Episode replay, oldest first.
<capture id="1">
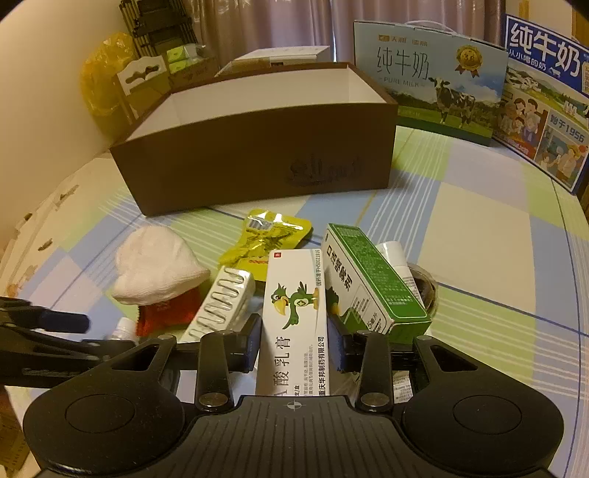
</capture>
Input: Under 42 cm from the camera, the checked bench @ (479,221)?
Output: Yes.
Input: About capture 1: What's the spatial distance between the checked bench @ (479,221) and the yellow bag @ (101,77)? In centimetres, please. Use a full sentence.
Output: Between the checked bench @ (479,221) and the yellow bag @ (101,77), the distance is 164.8 cm.
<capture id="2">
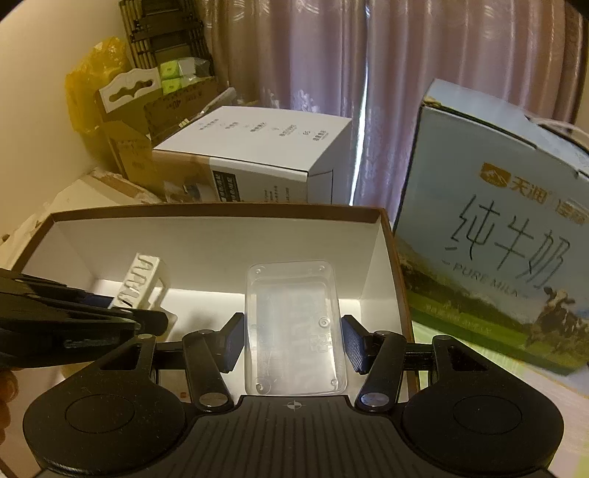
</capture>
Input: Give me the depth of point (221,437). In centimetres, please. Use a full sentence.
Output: Point (221,437) sits 4.4 cm from the camera.
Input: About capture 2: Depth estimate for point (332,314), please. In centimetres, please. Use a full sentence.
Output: The range from the camera to point (332,314) is 13.4 cm.
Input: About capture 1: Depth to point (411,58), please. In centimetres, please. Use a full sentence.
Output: Point (411,58) has a depth from the camera of 34.6 cm.
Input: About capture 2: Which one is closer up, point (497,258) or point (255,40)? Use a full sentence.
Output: Between point (497,258) and point (255,40), the one that comes first in depth is point (497,258).
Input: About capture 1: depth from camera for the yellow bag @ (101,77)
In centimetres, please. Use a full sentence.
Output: The yellow bag @ (101,77) appears at a camera distance of 94.4 cm.
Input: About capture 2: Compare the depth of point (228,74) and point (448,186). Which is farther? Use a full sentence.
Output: Of point (228,74) and point (448,186), the more distant from the viewpoint is point (228,74).
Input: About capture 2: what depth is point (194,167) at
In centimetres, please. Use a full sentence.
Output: From where the picture was taken, point (194,167) is about 23.9 cm away.
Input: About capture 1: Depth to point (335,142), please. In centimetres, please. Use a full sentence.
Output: Measured from the camera, point (335,142) is 28.3 cm away.
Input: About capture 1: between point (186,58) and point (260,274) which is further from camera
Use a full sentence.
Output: Of point (186,58) and point (260,274), the one with the larger depth is point (186,58).
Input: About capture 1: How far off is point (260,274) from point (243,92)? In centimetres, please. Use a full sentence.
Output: The segment joining point (243,92) and point (260,274) has a length of 38.1 cm.
